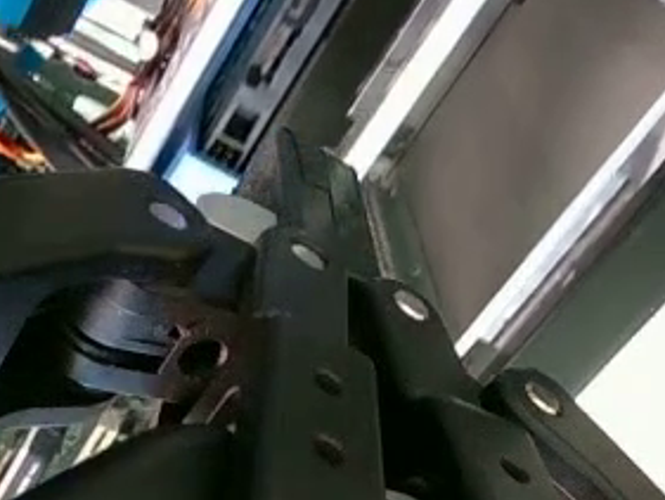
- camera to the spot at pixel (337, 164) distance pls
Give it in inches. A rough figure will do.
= 6
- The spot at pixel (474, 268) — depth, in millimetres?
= 267
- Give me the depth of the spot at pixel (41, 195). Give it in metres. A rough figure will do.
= 0.11
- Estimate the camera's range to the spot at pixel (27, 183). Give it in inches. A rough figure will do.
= 4
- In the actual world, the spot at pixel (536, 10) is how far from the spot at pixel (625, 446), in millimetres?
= 236
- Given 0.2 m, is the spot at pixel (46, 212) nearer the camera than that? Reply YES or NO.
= YES
